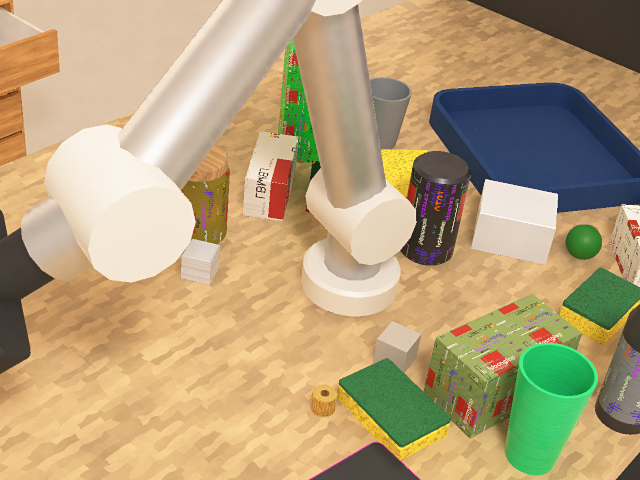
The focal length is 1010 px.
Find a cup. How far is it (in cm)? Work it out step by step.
Position in the image: (546, 411)
Opposite edges: (510, 463), (570, 348)
Size in pixels = √((570 - 510)² + (463 - 348)²) = 130 px
Actual size ≈ 12.5 cm
Distance = focal length · actual size / size in pixels = 1010 · 12.5 / 130 = 97.1 cm
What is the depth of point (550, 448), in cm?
92.2
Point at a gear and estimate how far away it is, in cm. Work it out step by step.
Position in the image: (323, 400)
Opposite edges: (321, 415), (325, 384)
Size in pixels = √((325 - 321)² + (415 - 384)²) = 31 px
Actual size ≈ 3.1 cm
Distance = focal length · actual size / size in pixels = 1010 · 3.1 / 31 = 101.0 cm
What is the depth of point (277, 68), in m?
1.544
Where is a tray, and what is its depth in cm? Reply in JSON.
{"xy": [539, 143], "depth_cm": 143.5}
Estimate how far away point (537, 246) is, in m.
1.200
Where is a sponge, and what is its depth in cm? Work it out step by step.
Position in the image: (393, 408)
Opposite edges: (357, 372), (429, 444)
Size in pixels = √((429 - 357)² + (444 - 372)²) = 102 px
Actual size ≈ 10.0 cm
Distance = focal length · actual size / size in pixels = 1010 · 10.0 / 102 = 99.0 cm
